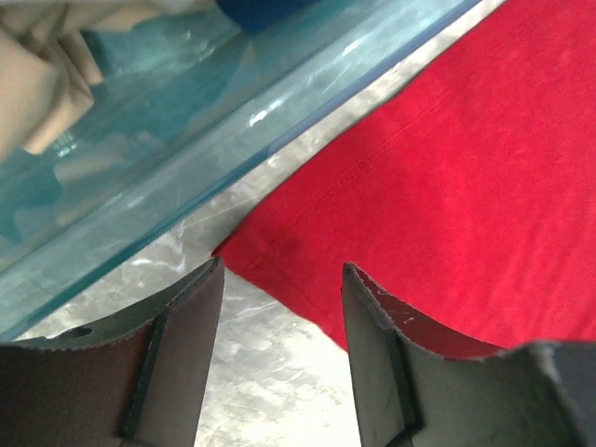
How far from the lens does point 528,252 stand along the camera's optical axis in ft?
0.935

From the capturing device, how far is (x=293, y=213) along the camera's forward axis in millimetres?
193

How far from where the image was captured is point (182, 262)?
180 millimetres

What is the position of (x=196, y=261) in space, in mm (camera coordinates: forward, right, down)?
(183, -50, 18)

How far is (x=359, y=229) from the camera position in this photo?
213 millimetres

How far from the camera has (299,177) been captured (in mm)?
187

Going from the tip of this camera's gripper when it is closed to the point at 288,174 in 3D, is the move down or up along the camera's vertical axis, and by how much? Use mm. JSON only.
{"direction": "up", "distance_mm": 43}

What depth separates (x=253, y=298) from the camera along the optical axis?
0.205 metres

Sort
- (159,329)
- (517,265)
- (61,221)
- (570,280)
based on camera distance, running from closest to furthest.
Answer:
(159,329) < (61,221) < (517,265) < (570,280)

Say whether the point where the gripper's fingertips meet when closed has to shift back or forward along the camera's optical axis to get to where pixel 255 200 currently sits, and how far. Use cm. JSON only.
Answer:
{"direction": "forward", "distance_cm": 3.3}

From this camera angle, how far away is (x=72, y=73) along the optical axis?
12.1 cm

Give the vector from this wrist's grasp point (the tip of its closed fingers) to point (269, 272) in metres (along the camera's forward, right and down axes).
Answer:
(0.052, -0.009, 0.008)

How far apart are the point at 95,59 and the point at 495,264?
0.280 metres

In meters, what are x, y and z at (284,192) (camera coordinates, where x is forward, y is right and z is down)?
(0.186, -0.006, -0.017)

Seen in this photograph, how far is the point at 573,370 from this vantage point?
0.032 m

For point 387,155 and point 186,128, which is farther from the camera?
point 387,155

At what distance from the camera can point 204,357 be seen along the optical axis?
12.2cm

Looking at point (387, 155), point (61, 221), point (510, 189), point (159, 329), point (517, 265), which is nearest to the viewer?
point (159, 329)

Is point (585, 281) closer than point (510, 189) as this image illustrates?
No

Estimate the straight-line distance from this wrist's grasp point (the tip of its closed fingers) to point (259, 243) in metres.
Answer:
0.046

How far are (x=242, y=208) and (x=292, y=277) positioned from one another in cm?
5.3

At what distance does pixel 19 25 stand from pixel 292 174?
118 millimetres

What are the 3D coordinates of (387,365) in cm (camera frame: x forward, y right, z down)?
(7.5, 1.9, 2.9)

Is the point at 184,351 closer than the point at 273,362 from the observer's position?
Yes

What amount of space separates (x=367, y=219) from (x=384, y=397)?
5.60 inches

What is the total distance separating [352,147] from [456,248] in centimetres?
11.4

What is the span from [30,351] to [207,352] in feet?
0.283
